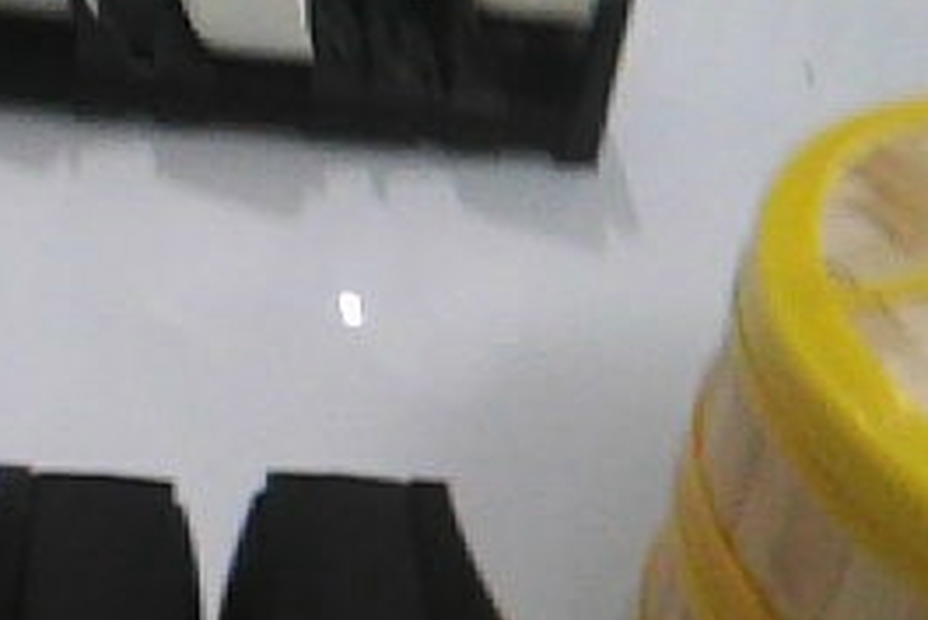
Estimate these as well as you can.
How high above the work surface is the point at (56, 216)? 0.000 metres
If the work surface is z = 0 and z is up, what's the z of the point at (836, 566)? 0.106 metres
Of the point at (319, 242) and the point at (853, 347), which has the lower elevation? the point at (319, 242)
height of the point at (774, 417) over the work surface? 0.122 metres
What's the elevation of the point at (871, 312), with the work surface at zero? 0.144 metres
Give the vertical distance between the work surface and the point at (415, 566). 0.296 metres
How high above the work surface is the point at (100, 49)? 0.029 metres
